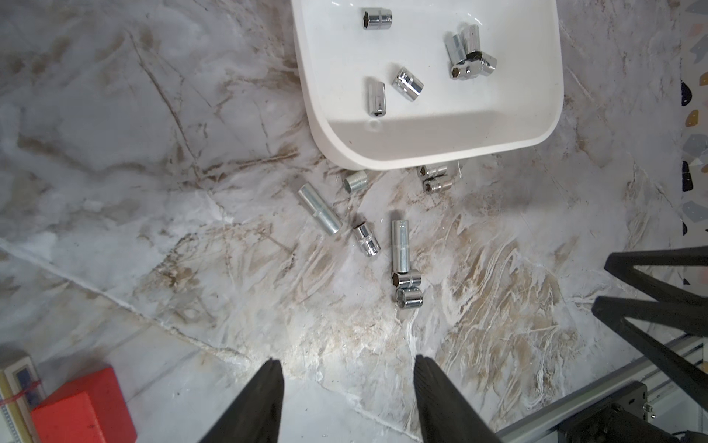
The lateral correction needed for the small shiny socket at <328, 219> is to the left.
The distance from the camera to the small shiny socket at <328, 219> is 21.6 cm.
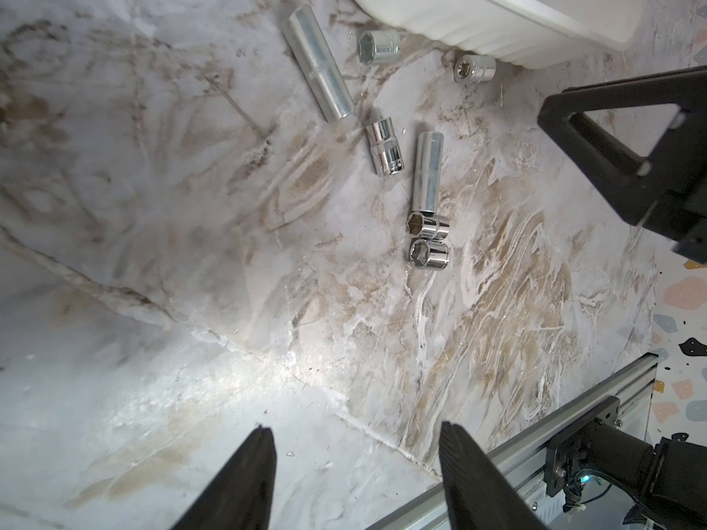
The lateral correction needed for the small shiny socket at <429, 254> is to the right.
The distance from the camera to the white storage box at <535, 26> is 16.1 cm.
